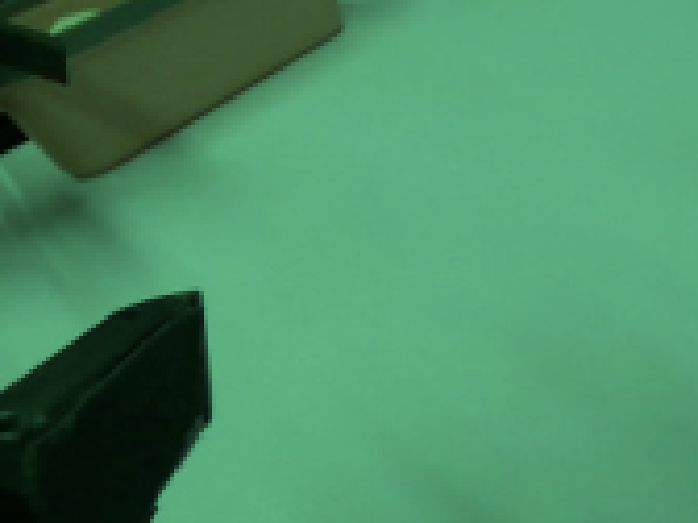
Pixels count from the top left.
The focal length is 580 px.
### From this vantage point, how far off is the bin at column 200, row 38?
roughly 42.2 cm

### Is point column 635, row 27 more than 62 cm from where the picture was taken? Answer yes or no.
no

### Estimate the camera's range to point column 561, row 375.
roughly 18.3 cm

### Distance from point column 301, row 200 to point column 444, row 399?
roughly 15.7 cm

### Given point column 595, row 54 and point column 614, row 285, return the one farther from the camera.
point column 595, row 54

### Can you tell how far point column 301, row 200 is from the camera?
roughly 31.7 cm

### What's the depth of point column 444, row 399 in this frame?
roughly 19.4 cm

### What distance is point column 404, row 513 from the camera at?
roughly 17.1 cm

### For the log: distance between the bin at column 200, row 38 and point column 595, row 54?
roughly 26.8 cm

